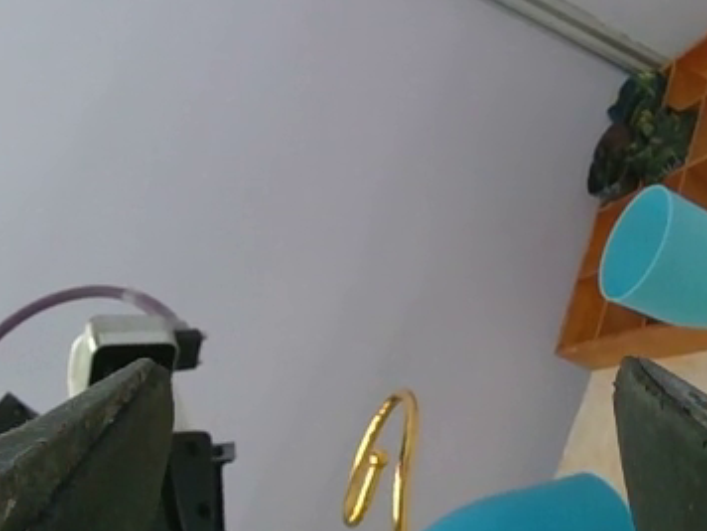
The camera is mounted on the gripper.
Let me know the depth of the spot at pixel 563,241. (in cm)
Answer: 96.3 centimeters
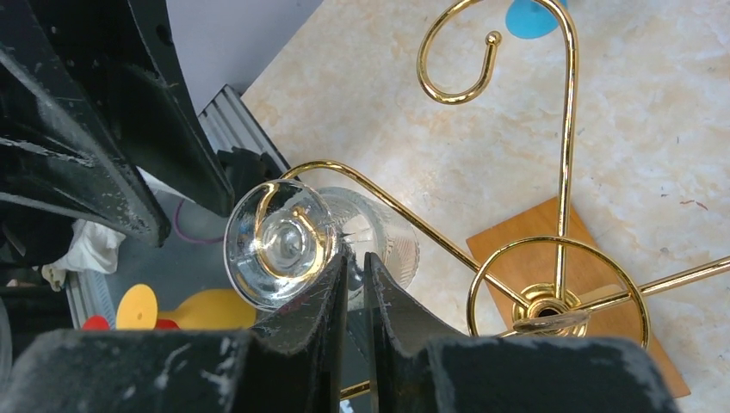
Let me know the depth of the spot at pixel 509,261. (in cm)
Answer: 42.0 centimeters
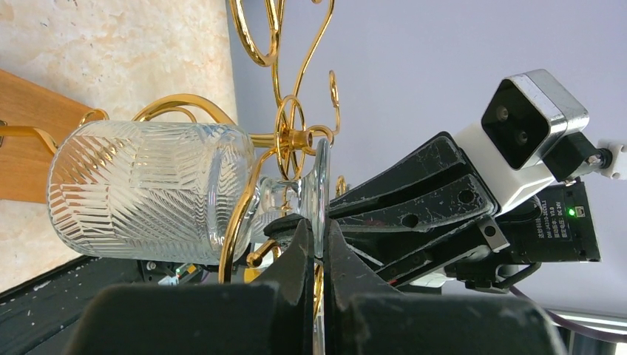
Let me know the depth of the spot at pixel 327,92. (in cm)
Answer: 76.4 centimeters
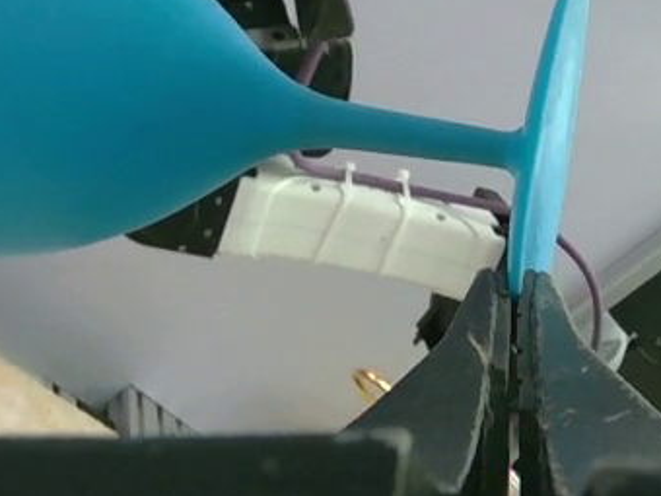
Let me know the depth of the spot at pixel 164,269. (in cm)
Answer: 89.8 centimeters
